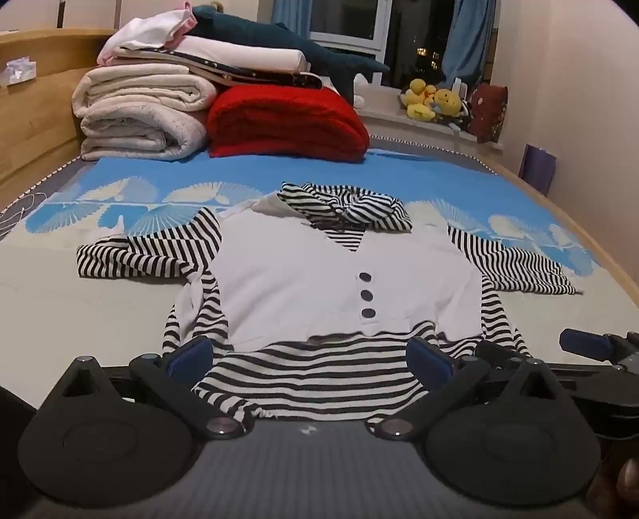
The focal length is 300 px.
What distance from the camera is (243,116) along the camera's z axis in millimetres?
906

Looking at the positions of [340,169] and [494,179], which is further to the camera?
[494,179]

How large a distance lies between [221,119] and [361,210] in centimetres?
63.9

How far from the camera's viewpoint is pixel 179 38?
821 millimetres

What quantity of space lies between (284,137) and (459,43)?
1807mm

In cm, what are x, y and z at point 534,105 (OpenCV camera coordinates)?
(132.7, -96.5, 120.1)

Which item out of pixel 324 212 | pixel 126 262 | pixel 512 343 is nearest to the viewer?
pixel 512 343

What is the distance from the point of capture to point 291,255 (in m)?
0.53

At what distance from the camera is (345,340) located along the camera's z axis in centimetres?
38.1

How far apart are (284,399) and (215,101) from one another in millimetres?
1038

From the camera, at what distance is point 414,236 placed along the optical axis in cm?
64.2

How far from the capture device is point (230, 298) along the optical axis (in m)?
0.42

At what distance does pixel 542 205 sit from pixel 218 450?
57.29 inches

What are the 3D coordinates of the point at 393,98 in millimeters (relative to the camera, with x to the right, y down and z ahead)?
(643, -1350, 2034)

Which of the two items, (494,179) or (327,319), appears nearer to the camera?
(327,319)

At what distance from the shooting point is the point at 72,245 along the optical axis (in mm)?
495

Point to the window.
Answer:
[343,20]

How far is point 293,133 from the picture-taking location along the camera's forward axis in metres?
0.98

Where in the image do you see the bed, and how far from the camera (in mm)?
[60,303], 367 mm
